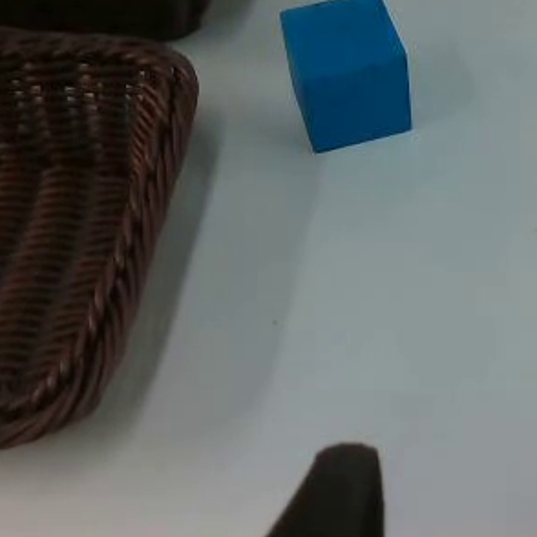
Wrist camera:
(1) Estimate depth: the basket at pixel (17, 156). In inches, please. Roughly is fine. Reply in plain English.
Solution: The distance from the camera to the basket at pixel (17, 156) is 20 inches.
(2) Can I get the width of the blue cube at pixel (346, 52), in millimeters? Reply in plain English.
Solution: The width across the blue cube at pixel (346, 52) works out to 51 millimeters.
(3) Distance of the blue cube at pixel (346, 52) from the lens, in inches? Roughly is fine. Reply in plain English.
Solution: Along the camera's viewing axis, the blue cube at pixel (346, 52) is 20 inches out.
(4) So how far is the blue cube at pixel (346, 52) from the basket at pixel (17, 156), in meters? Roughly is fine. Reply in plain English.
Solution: The real-world distance between the blue cube at pixel (346, 52) and the basket at pixel (17, 156) is approximately 0.16 meters.
